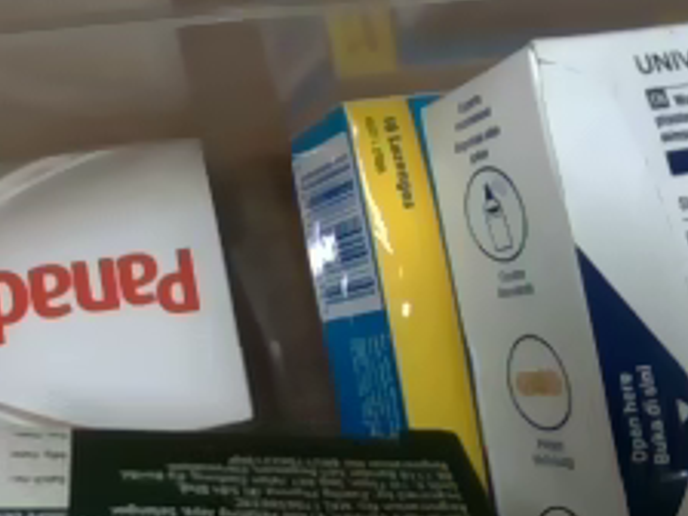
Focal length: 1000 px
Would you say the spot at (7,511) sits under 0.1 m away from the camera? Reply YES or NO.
YES
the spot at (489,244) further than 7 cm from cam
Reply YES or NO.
YES
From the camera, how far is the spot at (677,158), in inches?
The camera is 5.8 in from the spot at (677,158).
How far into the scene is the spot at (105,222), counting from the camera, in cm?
Approximately 16.0 cm.
